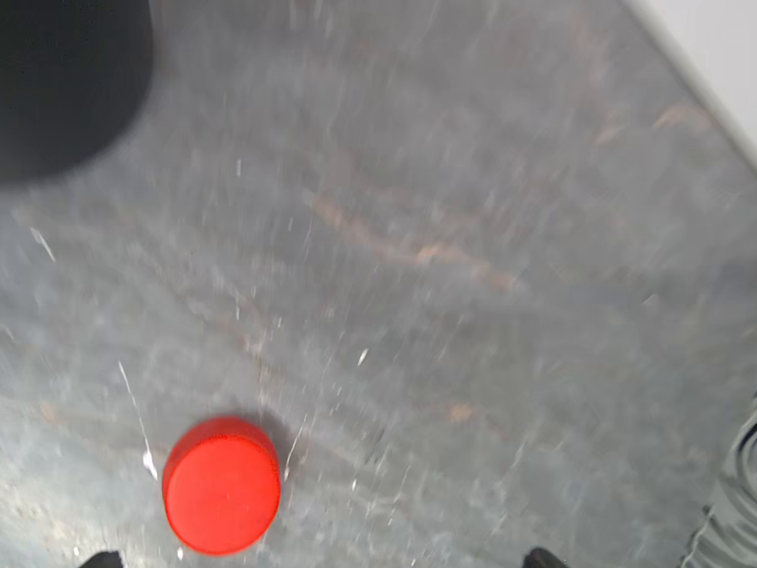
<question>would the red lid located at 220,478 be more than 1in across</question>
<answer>yep</answer>
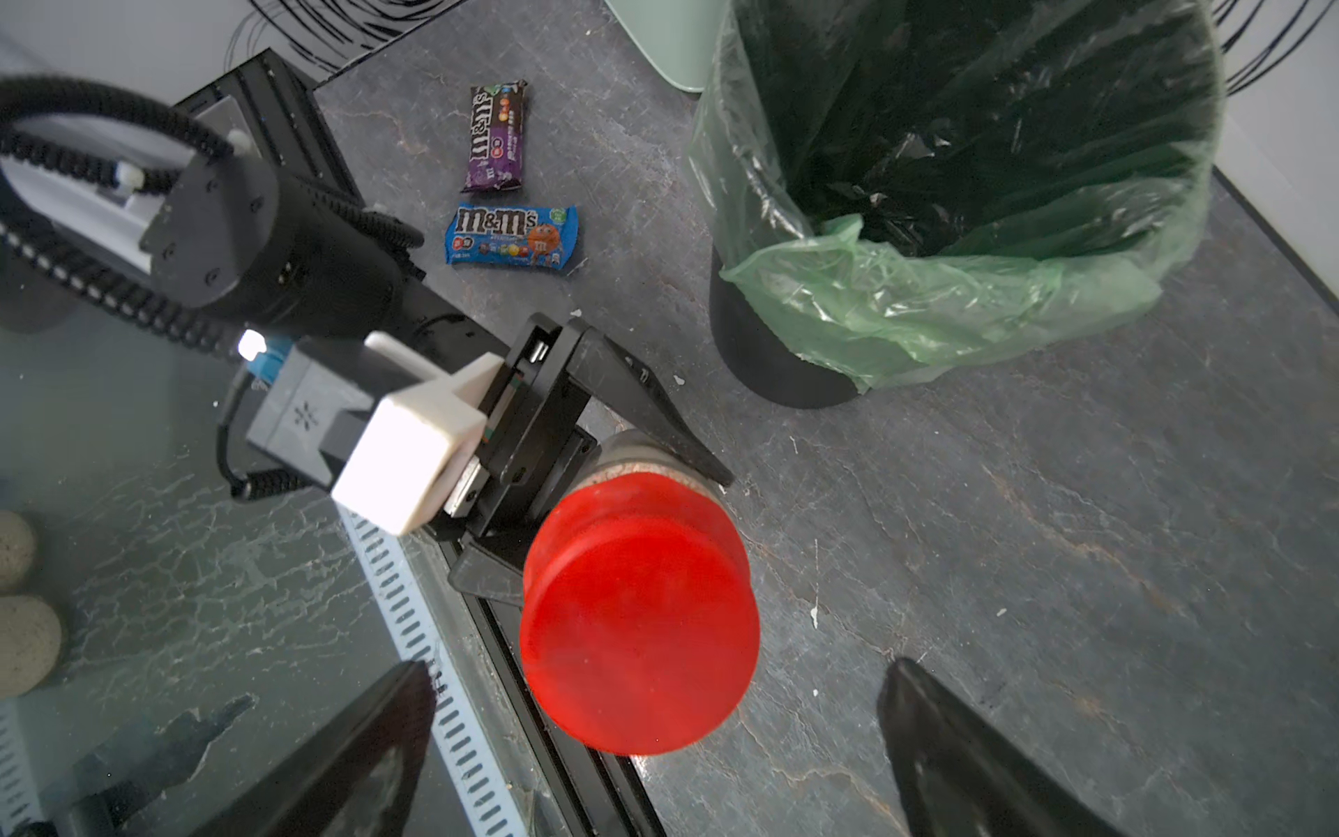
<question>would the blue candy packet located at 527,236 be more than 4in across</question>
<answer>nope</answer>
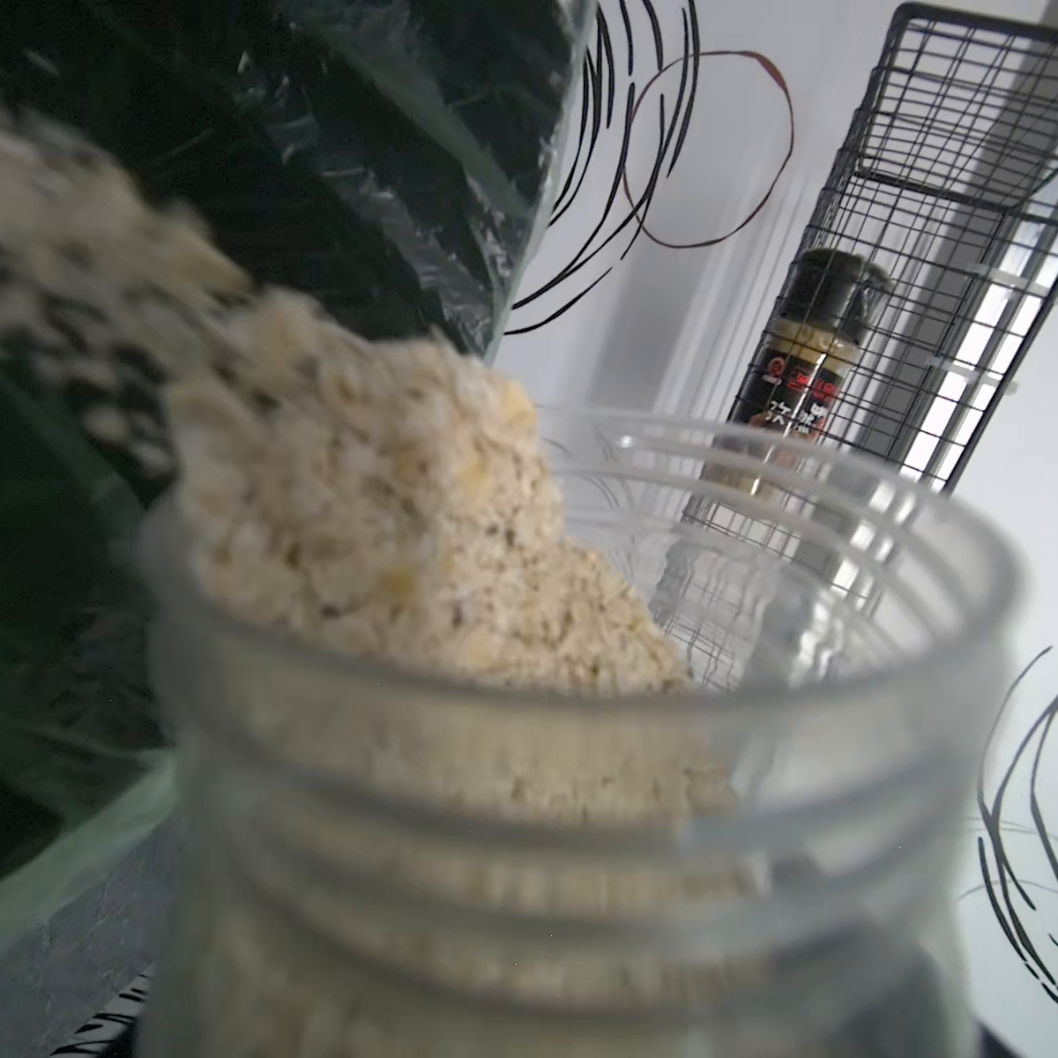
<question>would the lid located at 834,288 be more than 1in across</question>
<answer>yep</answer>
